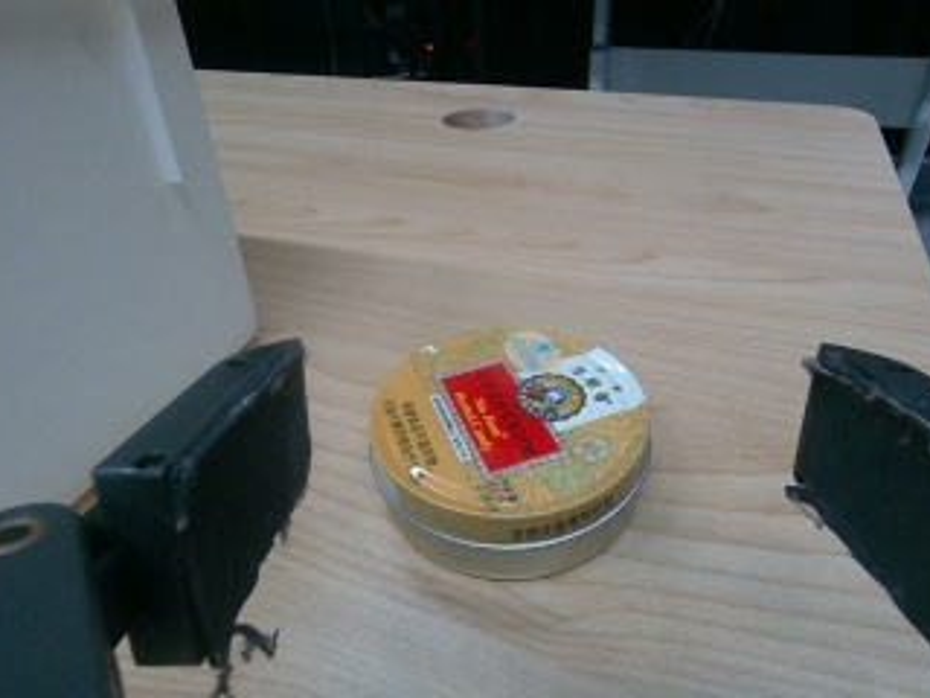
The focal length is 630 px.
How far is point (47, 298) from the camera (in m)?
0.14
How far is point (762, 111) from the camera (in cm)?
43.2
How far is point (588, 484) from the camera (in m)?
0.14
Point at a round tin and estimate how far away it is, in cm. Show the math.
Pixel: (510, 414)
Opposite edges: (373, 453), (646, 453)
Apparent span = 646 - 373 = 273 px
Physical span ~ 6.5 cm
Depth = focal length * physical span / apparent span = 630 * 6.5 / 273 = 15.0 cm
